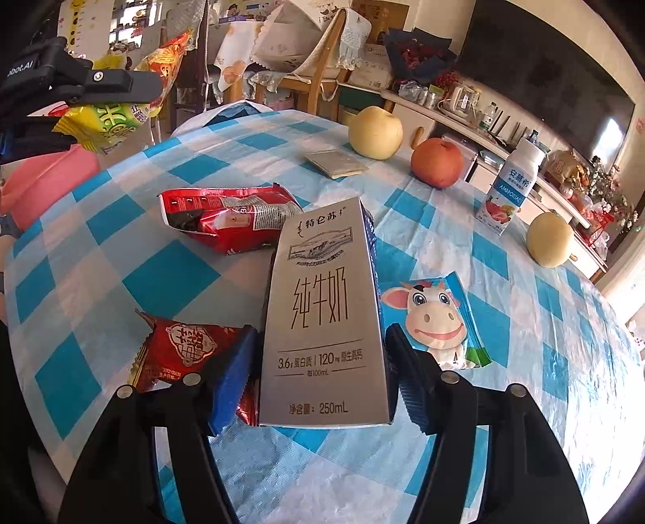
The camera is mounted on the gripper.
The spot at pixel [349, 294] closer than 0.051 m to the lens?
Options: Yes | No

No

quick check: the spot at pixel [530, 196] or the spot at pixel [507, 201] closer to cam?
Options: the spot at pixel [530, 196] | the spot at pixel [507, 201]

the spot at pixel [507, 201]

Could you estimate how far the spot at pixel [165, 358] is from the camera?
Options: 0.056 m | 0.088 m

0.088 m

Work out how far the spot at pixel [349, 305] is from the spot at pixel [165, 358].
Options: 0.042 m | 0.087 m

0.087 m

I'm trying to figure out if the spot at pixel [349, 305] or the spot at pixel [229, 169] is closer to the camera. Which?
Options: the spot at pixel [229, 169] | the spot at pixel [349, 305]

the spot at pixel [349, 305]

